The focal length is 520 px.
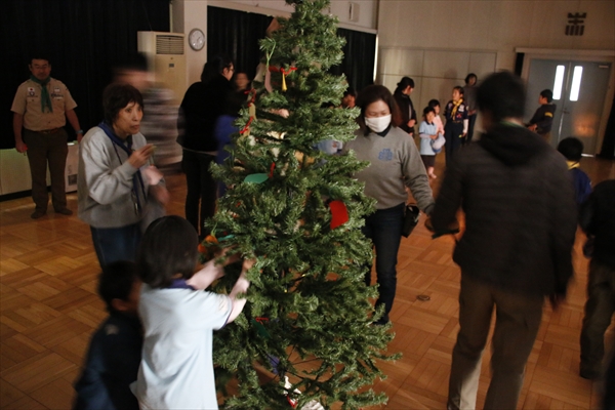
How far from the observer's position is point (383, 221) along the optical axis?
2684 millimetres

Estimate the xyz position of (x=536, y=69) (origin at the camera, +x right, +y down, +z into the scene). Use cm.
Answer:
(463, -274, 1050)

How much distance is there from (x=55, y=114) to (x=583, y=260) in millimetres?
5085

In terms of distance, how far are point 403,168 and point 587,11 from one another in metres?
9.30

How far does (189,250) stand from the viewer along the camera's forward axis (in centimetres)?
145

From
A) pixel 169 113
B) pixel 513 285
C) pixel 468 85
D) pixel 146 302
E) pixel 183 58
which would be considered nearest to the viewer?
pixel 146 302

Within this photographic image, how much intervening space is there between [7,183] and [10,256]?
1.90m

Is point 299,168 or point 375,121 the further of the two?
point 375,121

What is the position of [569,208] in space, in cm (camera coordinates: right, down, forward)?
(90, 1, 179)

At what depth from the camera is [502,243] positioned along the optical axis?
1839 mm

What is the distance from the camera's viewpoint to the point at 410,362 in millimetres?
2824

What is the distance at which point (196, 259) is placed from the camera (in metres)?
1.47

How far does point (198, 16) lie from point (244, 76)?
3.90 m

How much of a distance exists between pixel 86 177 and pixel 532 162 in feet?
5.72

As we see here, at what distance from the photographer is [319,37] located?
1605 millimetres

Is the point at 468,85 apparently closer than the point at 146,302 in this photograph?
No

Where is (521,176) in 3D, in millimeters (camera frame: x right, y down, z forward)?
(729, -96, 1774)

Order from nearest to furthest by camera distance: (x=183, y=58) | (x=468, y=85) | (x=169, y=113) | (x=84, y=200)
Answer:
(x=84, y=200) < (x=169, y=113) < (x=183, y=58) < (x=468, y=85)

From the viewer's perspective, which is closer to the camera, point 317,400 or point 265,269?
point 265,269

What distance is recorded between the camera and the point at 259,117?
1.71 meters

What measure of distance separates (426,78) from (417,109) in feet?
2.43

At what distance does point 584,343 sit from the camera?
270cm

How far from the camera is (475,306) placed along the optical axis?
202cm
